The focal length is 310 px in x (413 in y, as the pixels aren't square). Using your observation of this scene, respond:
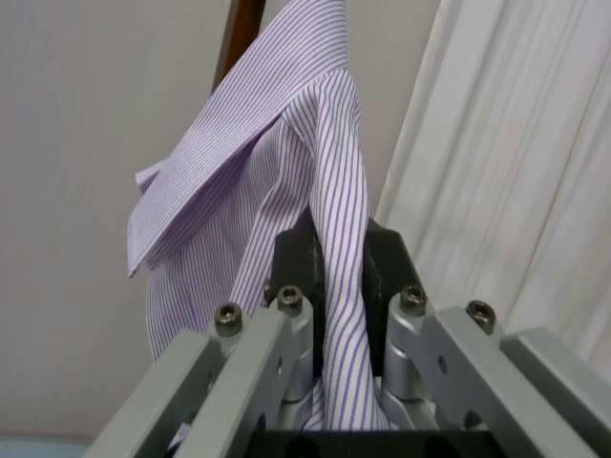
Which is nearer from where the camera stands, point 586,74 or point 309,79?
point 309,79

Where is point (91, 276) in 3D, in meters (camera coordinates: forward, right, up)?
(0.474, -0.326, -0.052)

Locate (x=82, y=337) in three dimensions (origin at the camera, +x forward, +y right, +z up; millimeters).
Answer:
(485, -348, -126)

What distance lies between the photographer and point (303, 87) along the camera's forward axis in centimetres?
14.3

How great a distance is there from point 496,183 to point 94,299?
0.649 meters

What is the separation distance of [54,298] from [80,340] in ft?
0.205

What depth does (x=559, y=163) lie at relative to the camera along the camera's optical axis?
43.7cm

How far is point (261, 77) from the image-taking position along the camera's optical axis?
0.510ft

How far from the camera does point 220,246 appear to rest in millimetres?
180

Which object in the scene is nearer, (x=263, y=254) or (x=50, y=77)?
(x=263, y=254)

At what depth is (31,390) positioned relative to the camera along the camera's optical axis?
1.553 ft

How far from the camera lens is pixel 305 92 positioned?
13.8 cm

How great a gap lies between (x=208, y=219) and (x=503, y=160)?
19.25 inches

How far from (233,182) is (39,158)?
1.367ft

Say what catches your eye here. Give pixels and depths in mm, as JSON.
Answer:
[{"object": "shirt", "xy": [278, 162], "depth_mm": 147}, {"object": "curtain", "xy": [506, 173], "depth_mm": 483}]

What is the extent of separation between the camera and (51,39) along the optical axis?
1.334ft

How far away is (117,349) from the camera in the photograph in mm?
508

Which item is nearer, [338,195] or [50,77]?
[338,195]
